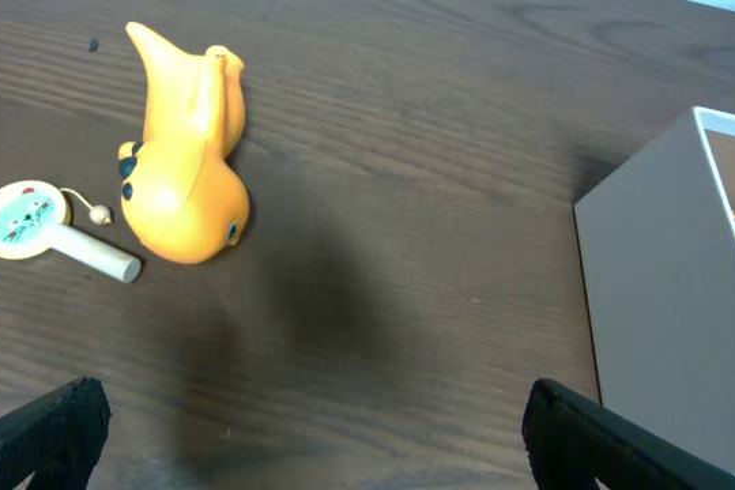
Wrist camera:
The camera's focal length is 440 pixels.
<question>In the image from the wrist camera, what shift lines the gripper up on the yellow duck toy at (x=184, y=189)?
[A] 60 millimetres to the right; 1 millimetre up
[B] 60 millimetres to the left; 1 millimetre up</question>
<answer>B</answer>
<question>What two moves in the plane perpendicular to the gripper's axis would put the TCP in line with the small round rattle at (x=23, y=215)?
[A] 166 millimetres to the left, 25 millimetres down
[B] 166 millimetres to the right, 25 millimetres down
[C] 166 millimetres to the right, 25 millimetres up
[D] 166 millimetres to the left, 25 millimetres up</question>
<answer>A</answer>
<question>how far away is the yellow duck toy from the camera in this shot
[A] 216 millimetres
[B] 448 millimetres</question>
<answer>A</answer>
